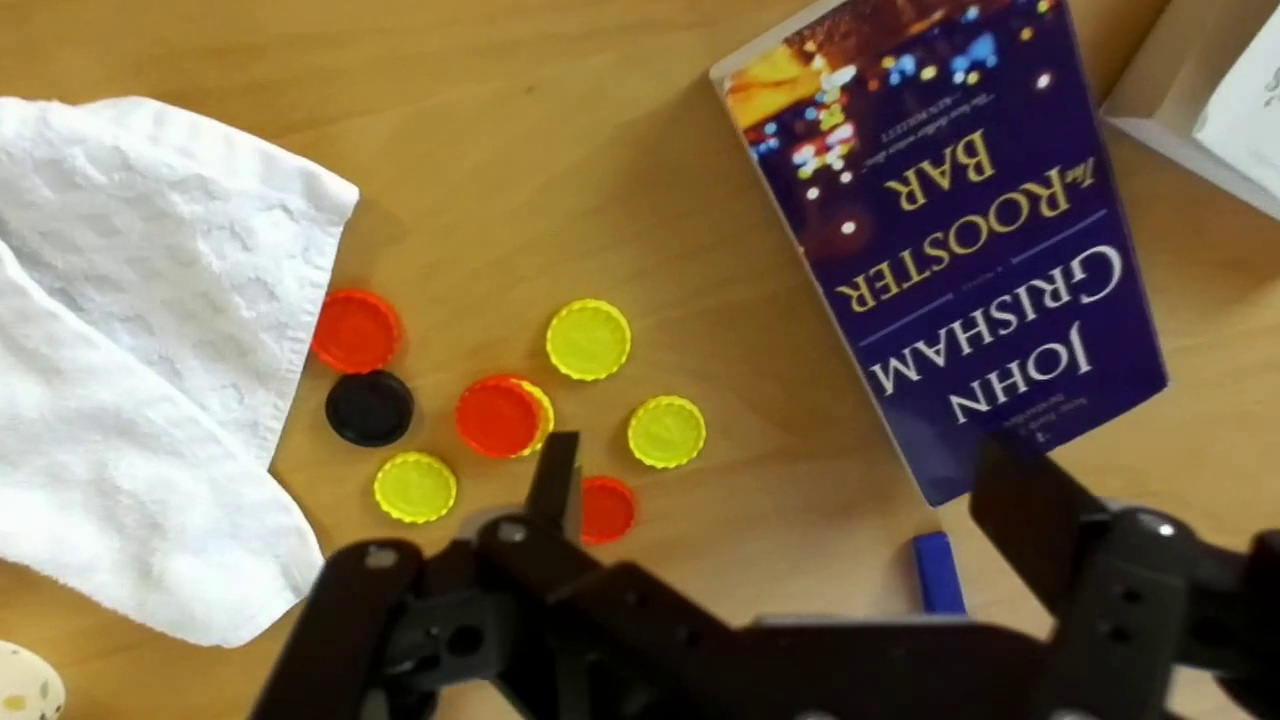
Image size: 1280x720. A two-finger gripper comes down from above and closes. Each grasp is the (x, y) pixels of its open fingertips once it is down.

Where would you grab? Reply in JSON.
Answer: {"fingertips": [[429, 396], [574, 416]]}

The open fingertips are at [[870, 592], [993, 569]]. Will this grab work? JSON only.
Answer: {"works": true}

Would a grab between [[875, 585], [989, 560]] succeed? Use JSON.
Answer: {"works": true}

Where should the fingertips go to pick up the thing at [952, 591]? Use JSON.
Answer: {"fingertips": [[894, 572], [970, 556]]}

